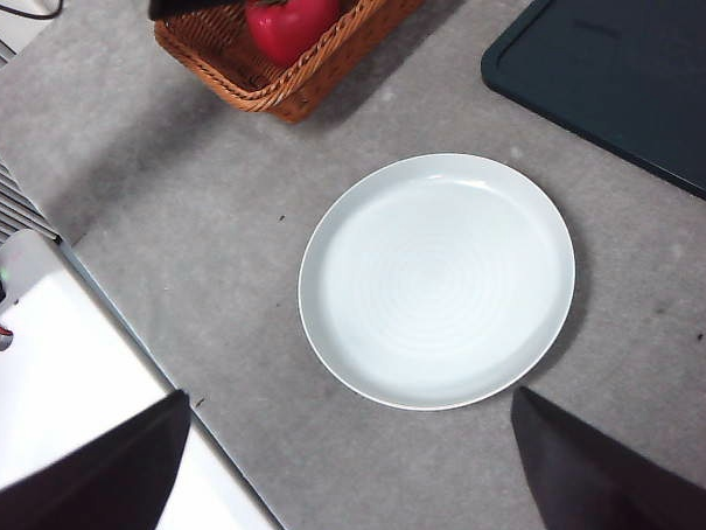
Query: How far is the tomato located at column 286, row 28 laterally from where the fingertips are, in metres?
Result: Left 0.054m
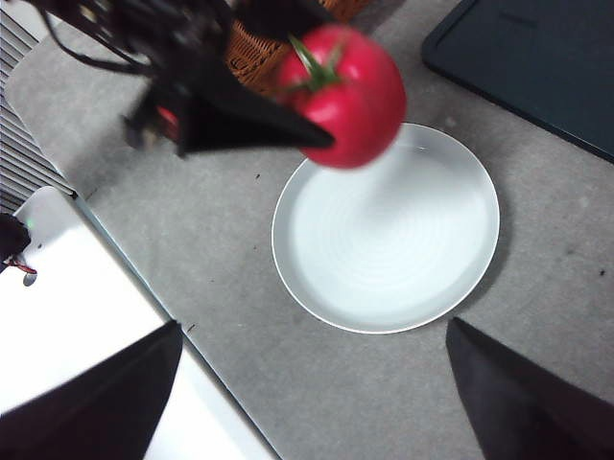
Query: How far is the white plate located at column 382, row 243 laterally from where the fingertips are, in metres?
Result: Right 0.056m
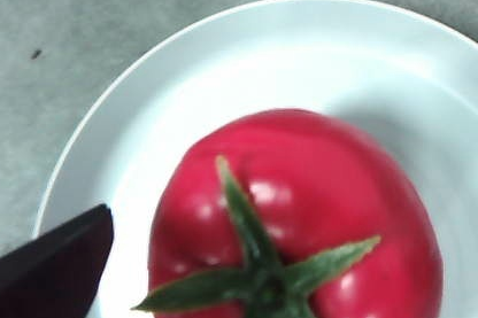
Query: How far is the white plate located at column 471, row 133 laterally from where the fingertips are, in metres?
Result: Right 0.055m
